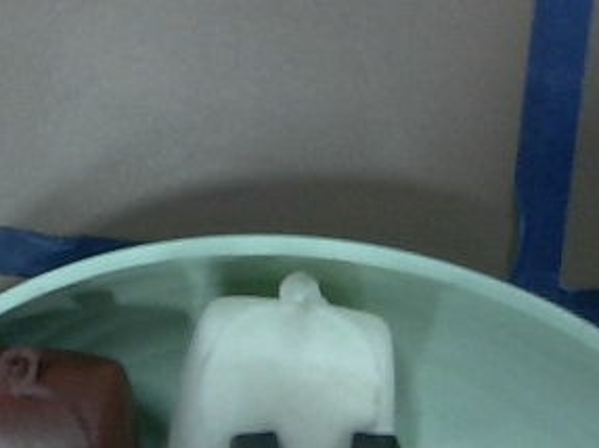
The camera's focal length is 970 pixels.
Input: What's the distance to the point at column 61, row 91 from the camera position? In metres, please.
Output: around 0.180 m
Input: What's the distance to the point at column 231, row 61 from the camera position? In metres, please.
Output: around 0.176 m
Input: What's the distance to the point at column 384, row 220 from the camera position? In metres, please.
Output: around 0.182 m
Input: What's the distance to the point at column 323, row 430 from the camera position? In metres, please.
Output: around 0.158 m
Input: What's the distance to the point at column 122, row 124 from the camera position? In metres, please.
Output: around 0.181 m
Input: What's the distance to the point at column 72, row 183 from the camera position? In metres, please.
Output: around 0.185 m
